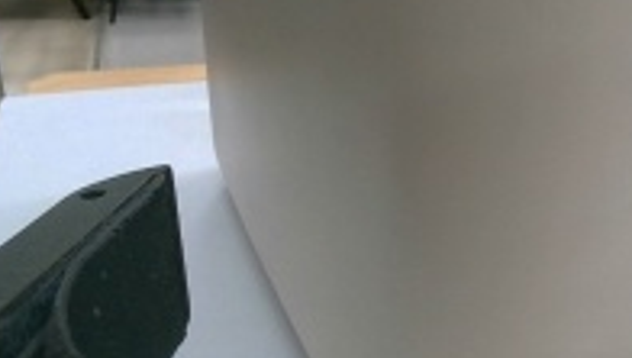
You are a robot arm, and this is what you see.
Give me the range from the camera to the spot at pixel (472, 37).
4.2 inches.
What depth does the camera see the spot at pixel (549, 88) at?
4.1 inches.
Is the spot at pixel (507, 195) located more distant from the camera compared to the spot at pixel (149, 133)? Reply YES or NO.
NO.
